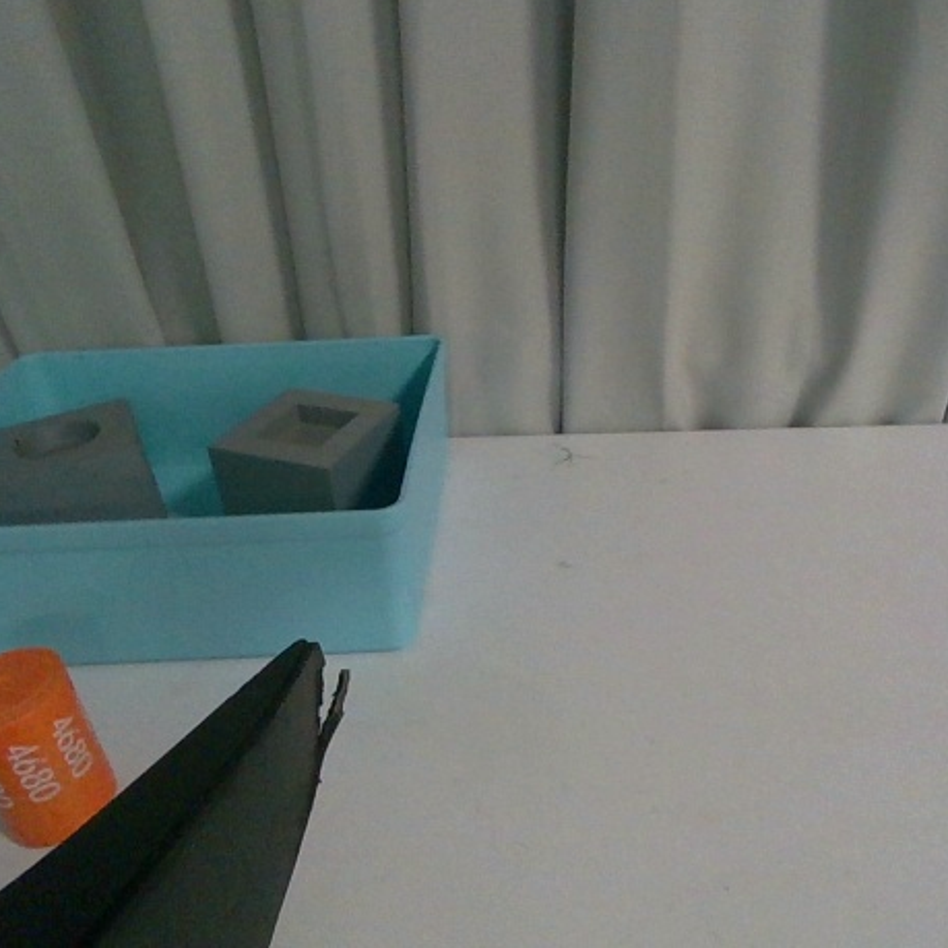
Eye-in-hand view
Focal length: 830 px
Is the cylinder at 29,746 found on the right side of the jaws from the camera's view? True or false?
false
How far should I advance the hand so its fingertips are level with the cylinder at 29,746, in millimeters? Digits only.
159
